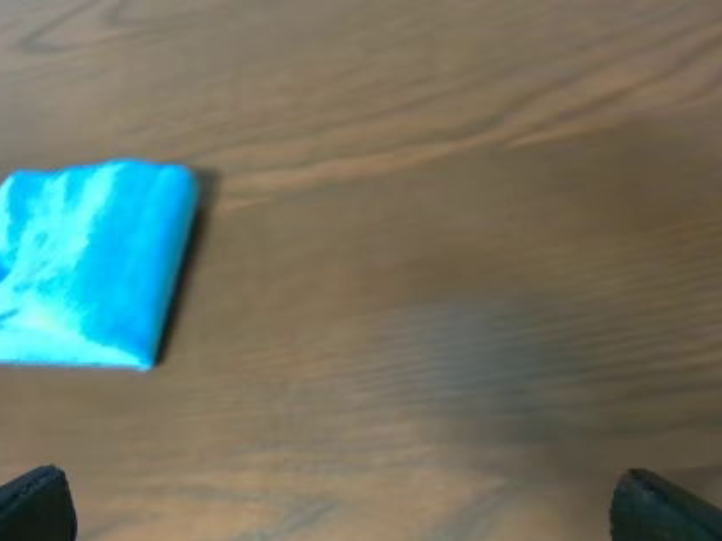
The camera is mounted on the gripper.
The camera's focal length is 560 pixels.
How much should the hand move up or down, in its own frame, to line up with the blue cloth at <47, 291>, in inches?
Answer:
down by 1.6 in
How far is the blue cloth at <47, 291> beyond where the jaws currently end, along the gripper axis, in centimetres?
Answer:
19.3 cm
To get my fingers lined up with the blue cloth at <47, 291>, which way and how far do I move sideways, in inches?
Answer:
left by 5.9 in
